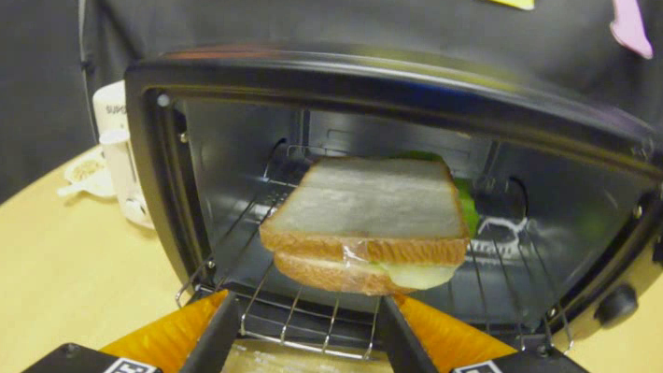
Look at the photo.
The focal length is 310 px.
<question>Determine whether the toaster oven at column 418, row 104 is positioned at a distance of less than 20 centimetres from the camera. Write 1 for yes and 0 for no.</question>
<answer>1</answer>
<question>Of the spot at pixel column 100, row 33 and the small dish at column 86, row 172, which sits deeper in the scene?</question>
<answer>the spot at pixel column 100, row 33</answer>
<question>If you measured straight from the small dish at column 86, row 172 to the white mug at column 111, row 108 with a ruler, what would you get? No need to be exact.</question>
<answer>23 centimetres</answer>
<question>Is the spot at pixel column 342, row 88 at less than 20 centimetres from the camera? Write 1 for yes and 0 for no.</question>
<answer>1</answer>
<question>Please tell me the depth of the spot at pixel column 452, row 9 as seen from the camera. No need to be exact.</question>
<answer>45 centimetres</answer>
<question>Would you say the spot at pixel column 106, row 244 is behind the white mug at column 111, row 108, depth-wise, from the camera's view? Write 1 for yes and 0 for no.</question>
<answer>1</answer>
<question>What is the distance between the toaster oven at column 418, row 104 and the spot at pixel column 214, row 78, measured point to point? No need to be exact.</question>
<answer>8 centimetres</answer>
<question>The spot at pixel column 91, row 60 closer than the spot at pixel column 323, row 280? Write 1 for yes and 0 for no.</question>
<answer>0</answer>
